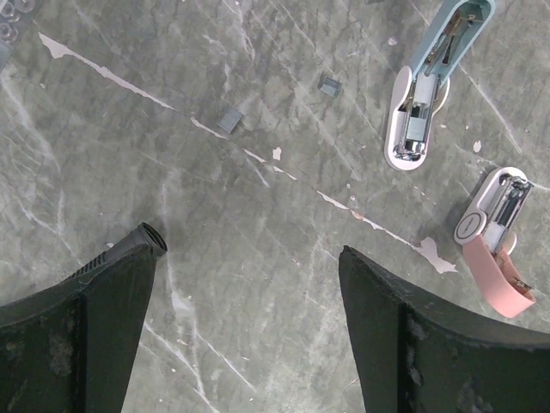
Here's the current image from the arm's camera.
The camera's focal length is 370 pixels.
**depth of pixel (109, 32)
[cm] Just the number.**
24.3

**Find the real distance, not the image one, between pixel (223, 218) and pixel (109, 32). [cm] Just the number.**
14.6

**camera to pixel (274, 391) distance pls
[cm] Just the number.**
25.9

**Quick one: pixel (397, 137) or pixel (74, 379), which is farther out from the camera?**
pixel (397, 137)

**what depth is pixel (223, 218) at
[cm] Just the number.**
25.3

**depth from camera for pixel (96, 292)
[cm] Just the number.**
9.5

**What is the distance between the camera and pixel (253, 30), in cm? Just the number.**
25.1

**What is the true 3D distance from pixel (274, 391) to pixel (397, 137), in cm? Just the number.**
19.5

